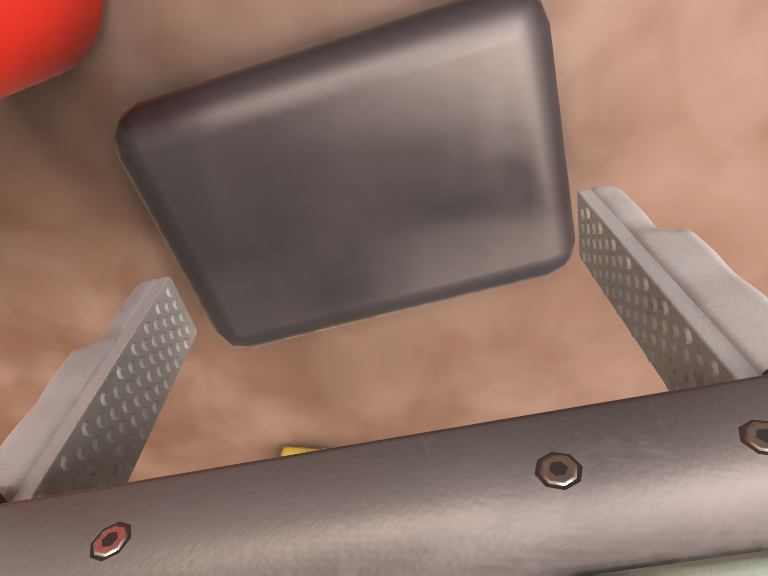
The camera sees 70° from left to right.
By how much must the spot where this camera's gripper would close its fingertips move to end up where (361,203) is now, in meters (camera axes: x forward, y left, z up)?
(0.012, 0.004, 0.019)

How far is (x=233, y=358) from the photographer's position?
0.226 meters

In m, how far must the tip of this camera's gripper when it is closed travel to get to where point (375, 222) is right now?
0.020

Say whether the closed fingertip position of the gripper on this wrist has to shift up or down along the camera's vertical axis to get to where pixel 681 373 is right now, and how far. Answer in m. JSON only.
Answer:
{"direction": "down", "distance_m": 0.021}

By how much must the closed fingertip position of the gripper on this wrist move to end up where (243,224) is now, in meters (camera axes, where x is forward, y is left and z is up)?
(0.015, 0.040, 0.013)

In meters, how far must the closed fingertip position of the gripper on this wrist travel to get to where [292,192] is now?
0.034

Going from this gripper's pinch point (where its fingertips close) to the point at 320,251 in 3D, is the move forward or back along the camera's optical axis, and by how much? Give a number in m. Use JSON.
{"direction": "forward", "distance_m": 0.020}

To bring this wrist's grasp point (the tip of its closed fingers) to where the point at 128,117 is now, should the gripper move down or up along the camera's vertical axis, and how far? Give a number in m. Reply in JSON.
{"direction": "up", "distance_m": 0.042}

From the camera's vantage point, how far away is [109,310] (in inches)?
8.39

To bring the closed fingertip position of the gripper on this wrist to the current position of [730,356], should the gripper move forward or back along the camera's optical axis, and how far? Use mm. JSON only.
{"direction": "back", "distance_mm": 69}

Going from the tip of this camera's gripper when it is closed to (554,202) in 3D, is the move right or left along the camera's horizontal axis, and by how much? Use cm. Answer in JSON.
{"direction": "right", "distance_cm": 5.4}

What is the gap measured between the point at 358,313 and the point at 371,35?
0.281 feet

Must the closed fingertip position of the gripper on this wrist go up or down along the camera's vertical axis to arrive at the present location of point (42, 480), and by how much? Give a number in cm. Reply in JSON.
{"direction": "down", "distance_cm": 3.9}

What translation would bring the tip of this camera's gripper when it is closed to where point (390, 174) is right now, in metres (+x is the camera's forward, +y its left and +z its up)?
(0.007, -0.005, 0.027)

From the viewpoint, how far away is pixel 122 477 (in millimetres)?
115

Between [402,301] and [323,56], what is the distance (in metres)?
0.079

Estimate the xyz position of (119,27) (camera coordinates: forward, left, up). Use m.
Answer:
(0.161, 0.077, 0.076)

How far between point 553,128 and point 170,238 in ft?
0.391

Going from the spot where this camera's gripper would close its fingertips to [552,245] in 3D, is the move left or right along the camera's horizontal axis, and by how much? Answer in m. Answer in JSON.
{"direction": "right", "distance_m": 0.056}

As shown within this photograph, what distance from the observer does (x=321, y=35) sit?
16.3 cm
